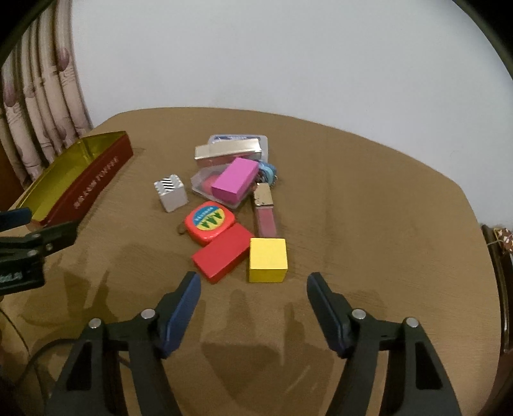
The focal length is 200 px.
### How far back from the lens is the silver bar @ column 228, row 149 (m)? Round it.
0.25 meters.

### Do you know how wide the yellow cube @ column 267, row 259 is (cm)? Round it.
3 centimeters.

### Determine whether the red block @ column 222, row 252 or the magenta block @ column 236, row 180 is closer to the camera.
The red block.

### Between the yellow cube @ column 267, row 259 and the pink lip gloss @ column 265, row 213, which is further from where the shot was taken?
The pink lip gloss.

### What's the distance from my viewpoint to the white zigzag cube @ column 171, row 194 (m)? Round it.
0.23 meters.

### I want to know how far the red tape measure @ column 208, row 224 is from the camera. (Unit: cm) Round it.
21 centimeters.

